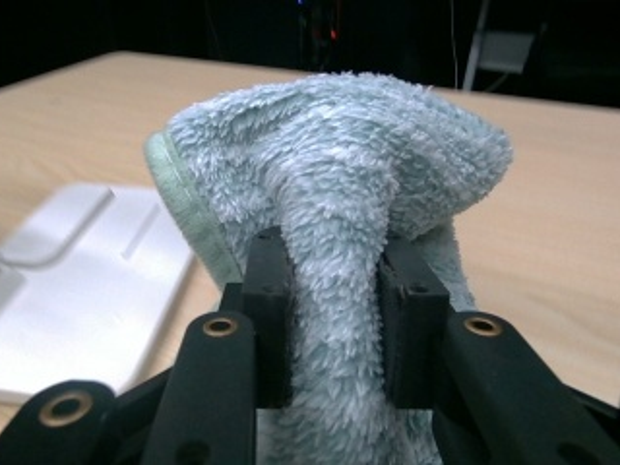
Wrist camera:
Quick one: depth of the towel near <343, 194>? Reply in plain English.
89mm or so.

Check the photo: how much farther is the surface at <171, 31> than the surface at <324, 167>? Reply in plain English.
That's about 1510mm.

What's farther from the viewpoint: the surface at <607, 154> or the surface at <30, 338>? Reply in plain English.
The surface at <607, 154> is farther.

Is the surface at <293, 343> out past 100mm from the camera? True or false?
false

